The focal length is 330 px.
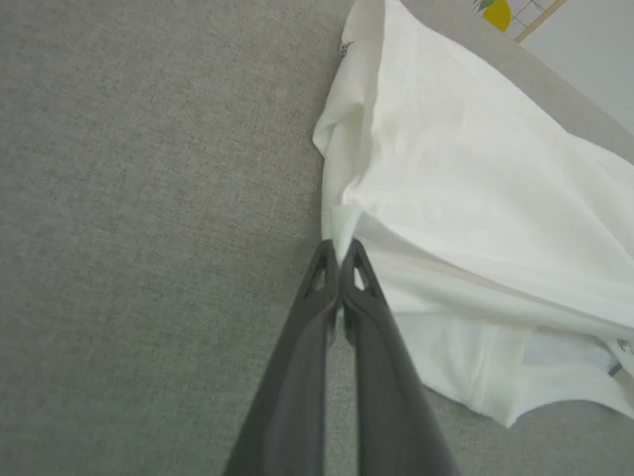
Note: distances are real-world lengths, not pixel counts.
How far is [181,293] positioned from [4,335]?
59mm

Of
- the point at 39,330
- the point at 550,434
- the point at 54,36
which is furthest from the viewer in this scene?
the point at 550,434

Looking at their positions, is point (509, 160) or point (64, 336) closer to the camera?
point (64, 336)

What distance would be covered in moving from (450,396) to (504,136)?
166mm

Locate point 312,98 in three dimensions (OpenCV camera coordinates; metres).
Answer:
(-0.003, -0.081, 0.186)

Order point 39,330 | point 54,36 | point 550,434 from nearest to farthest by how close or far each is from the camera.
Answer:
point 39,330
point 54,36
point 550,434

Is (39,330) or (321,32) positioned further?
(321,32)

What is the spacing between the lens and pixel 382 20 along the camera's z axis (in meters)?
0.188

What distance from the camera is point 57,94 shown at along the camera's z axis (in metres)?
0.137

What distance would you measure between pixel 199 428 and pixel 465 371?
0.133 m

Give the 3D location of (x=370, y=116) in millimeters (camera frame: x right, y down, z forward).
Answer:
(28, -65, 169)

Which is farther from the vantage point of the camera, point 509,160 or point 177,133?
point 509,160

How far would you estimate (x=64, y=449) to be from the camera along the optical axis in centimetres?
11.2

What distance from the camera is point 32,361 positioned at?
114 millimetres

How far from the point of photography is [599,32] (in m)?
0.900

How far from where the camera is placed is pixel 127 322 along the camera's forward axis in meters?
0.126

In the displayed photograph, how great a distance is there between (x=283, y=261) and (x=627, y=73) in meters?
1.463

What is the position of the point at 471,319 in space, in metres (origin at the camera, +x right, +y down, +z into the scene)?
(0.086, 0.046, 0.180)

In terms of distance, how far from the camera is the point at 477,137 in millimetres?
196

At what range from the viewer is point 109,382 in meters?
0.121

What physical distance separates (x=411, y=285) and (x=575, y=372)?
6.13 inches

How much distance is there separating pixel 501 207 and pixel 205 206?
174mm

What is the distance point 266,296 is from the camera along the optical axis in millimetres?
146
